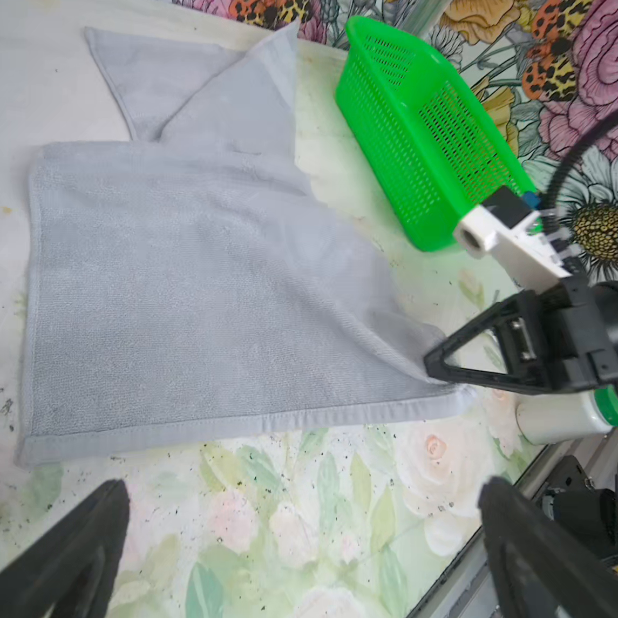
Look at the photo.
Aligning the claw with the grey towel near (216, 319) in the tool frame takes 8 cm to the left and 8 cm down.
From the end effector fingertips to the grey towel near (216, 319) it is 25 cm.
